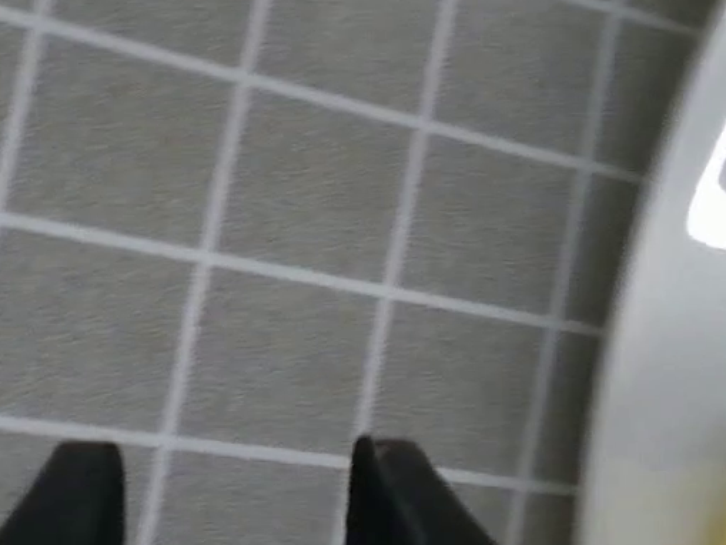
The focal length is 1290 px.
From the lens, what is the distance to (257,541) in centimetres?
26.7

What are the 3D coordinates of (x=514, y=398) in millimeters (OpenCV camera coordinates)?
(33, 28, 300)

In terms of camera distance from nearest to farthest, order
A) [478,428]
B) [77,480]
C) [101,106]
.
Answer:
1. [77,480]
2. [101,106]
3. [478,428]

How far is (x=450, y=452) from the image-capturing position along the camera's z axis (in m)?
0.291

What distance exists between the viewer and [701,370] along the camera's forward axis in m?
0.322

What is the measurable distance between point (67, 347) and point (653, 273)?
5.66 inches

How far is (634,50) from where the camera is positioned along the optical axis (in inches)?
12.33

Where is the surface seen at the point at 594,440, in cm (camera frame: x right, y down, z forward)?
(5.2, 3.8, 31.0)

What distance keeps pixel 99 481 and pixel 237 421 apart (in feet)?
0.526

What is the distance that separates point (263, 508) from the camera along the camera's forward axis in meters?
0.267

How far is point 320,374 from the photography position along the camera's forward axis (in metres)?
0.273

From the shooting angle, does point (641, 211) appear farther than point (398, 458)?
Yes

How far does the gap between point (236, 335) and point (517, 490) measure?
0.263 ft

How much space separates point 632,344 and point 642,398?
0.042 ft

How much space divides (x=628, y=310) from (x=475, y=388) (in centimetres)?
4.4

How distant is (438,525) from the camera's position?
0.329 ft

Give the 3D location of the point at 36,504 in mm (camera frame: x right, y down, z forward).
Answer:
(-25, 18, 99)

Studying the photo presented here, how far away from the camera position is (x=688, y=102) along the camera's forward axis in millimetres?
317

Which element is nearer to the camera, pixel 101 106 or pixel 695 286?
pixel 101 106

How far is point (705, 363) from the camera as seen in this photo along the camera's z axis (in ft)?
1.059

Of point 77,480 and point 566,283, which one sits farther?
point 566,283

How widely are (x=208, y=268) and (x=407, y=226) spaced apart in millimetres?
48

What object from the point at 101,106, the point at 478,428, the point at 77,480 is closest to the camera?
the point at 77,480
